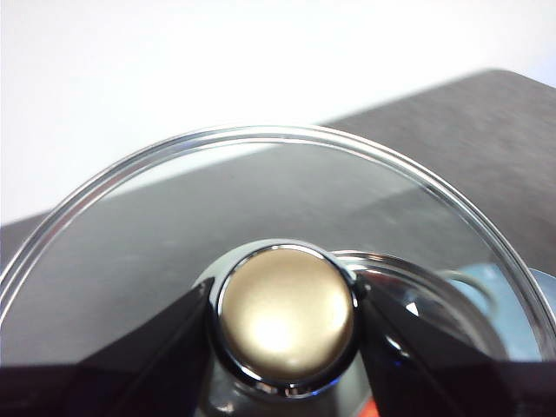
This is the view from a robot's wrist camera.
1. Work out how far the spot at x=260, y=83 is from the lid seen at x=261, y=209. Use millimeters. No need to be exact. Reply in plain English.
The distance is about 250 mm.
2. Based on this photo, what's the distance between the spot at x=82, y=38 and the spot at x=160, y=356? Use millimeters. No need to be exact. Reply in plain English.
Around 647 mm, point to point.
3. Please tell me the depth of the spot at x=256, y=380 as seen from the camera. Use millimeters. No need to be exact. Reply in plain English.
It's roughly 91 mm from the lens.
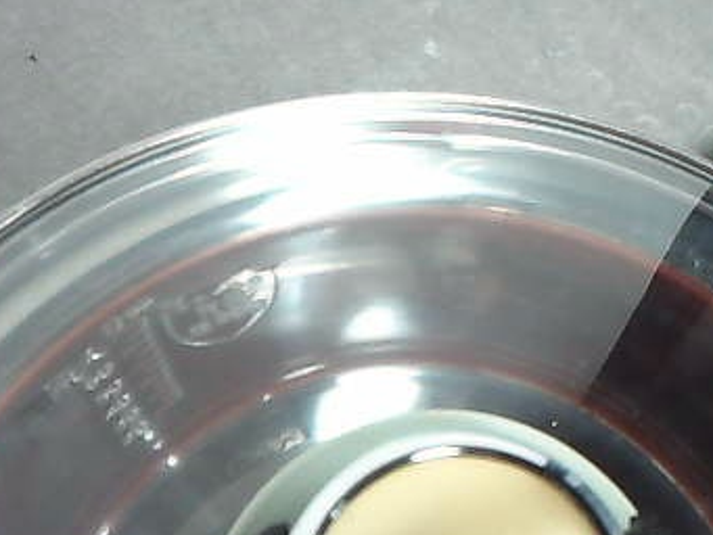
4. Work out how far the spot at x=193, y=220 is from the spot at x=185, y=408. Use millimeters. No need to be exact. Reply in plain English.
The distance is about 38 mm.
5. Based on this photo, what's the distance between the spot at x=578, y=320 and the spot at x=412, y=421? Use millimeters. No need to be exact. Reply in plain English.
Around 78 mm, point to point.
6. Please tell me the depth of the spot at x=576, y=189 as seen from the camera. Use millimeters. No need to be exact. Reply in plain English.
It's roughly 184 mm from the lens.
